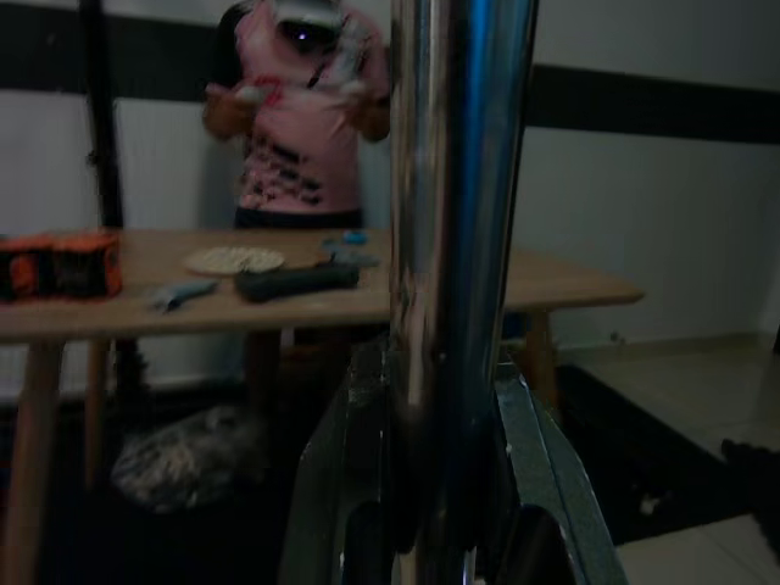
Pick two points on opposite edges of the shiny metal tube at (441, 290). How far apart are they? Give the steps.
Actual span: about 1.6 cm
Endpoints: (391, 290), (503, 292)
Span in the image = sqrt((503 - 391)^2 + (292 - 290)^2) = 112 px
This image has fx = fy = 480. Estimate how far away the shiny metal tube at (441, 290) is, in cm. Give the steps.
Depth = focal length * actual span / span in the image = 480 * 1.6 / 112 = 6.9 cm
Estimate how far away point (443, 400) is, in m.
0.071
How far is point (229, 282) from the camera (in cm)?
73.0
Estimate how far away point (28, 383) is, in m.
0.635
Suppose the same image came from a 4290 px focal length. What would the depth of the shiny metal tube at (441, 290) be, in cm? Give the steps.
Depth = focal length * actual span / span in the image = 4290 * 1.6 / 112 = 61.3 cm
